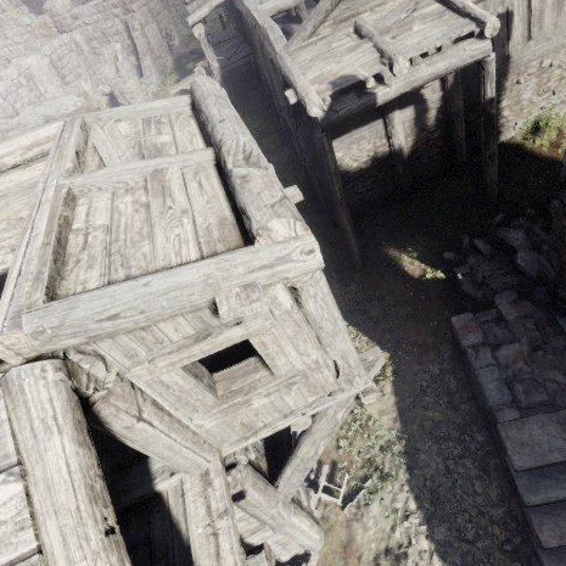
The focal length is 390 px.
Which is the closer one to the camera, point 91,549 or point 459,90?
point 91,549

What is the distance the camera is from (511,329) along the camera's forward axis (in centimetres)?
890

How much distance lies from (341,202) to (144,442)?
790cm

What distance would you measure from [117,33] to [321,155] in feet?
80.6

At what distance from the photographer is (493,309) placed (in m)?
9.33

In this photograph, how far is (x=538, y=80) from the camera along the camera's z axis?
11.5 m

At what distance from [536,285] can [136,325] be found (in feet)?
31.6

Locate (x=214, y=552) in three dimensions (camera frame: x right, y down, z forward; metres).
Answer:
(-0.70, 2.86, 4.63)

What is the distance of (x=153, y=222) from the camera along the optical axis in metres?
4.15

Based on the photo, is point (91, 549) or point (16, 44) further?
point (16, 44)

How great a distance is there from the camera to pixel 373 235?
1302 cm

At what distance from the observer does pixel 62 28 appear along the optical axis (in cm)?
2581

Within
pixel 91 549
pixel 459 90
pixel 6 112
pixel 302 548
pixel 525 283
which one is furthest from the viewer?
pixel 6 112

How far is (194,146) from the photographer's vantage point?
5504mm

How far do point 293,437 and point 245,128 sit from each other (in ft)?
26.8

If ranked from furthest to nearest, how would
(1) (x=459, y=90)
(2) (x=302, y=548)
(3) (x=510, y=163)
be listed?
(3) (x=510, y=163), (1) (x=459, y=90), (2) (x=302, y=548)

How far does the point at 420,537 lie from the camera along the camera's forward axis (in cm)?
841

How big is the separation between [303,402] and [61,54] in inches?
1158

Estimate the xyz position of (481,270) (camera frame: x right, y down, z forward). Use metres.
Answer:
(5.58, -0.36, 10.48)

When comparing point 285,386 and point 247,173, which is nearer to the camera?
point 247,173

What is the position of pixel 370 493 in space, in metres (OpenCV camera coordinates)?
(2.02, 4.68, 9.20)

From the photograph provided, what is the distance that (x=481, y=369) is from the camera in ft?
27.8

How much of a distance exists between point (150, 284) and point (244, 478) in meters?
3.34
